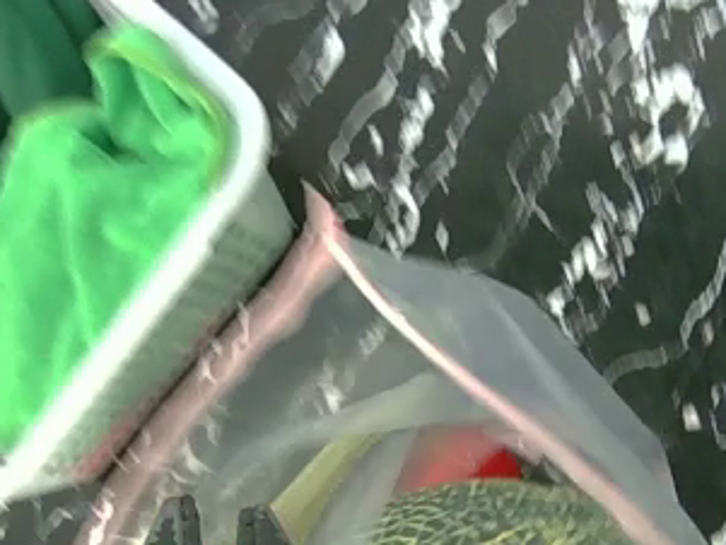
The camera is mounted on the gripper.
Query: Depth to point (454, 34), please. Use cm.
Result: About 51 cm
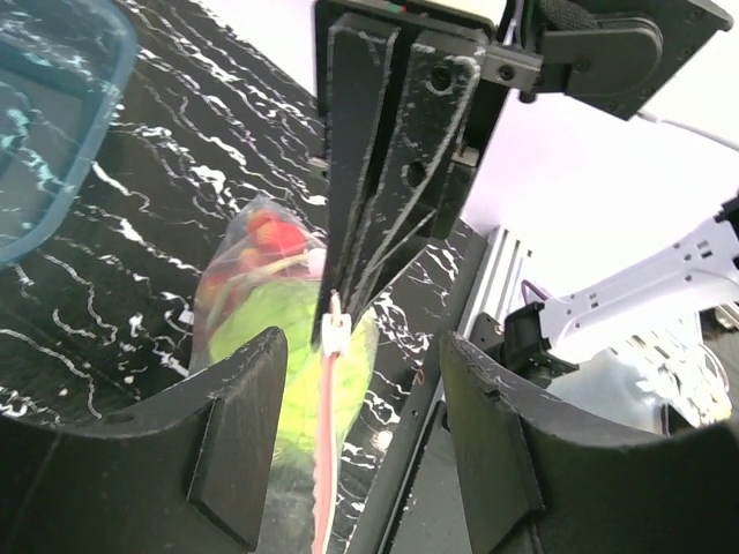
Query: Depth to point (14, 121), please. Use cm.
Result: About 45 cm
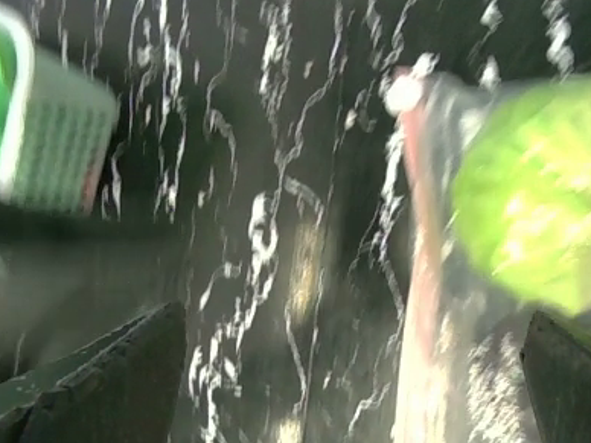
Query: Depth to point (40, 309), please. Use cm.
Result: About 22 cm
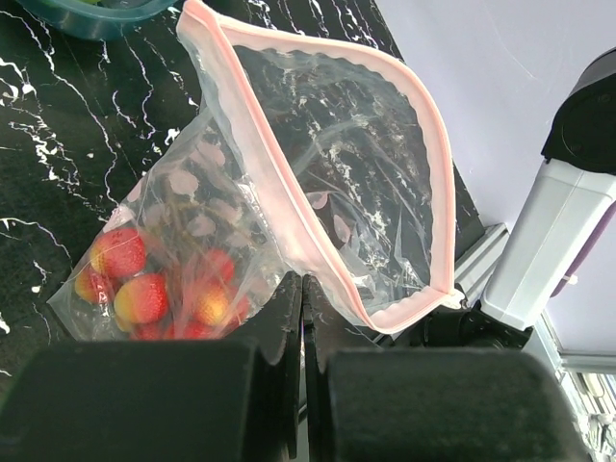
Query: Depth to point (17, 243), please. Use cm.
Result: About 30 cm
